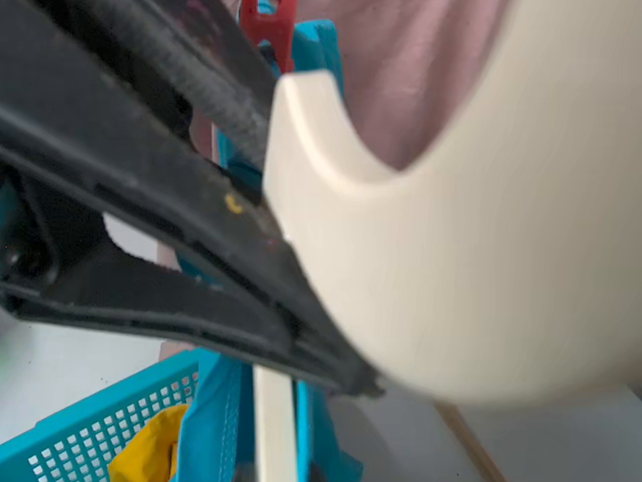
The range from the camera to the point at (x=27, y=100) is 60 mm.
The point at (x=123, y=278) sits 96 mm from the camera.
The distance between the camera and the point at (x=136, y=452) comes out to 434 mm.
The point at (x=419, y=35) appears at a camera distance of 400 mm.
